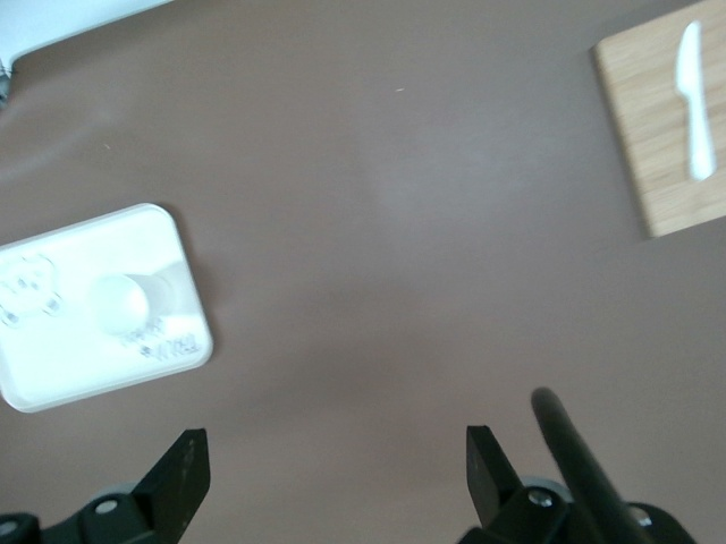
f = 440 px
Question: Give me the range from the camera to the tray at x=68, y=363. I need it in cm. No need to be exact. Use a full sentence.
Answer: In camera coordinates, the tray at x=68, y=363 has a depth of 60 centimeters.

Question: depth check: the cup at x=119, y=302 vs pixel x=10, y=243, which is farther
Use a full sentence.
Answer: Of the two, the cup at x=119, y=302 and pixel x=10, y=243, the farther is pixel x=10, y=243.

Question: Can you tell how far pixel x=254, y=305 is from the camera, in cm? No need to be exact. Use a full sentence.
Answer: The estimated depth of pixel x=254, y=305 from the camera is 57 centimeters.

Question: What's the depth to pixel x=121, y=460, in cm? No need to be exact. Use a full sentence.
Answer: Looking through the camera, pixel x=121, y=460 is about 61 centimeters away.

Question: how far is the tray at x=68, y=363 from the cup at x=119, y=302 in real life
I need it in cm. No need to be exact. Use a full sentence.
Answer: The estimated distance from the tray at x=68, y=363 to the cup at x=119, y=302 is 17 centimeters.

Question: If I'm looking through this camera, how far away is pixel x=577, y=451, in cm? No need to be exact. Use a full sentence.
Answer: Along the camera's viewing axis, pixel x=577, y=451 is 11 centimeters out.

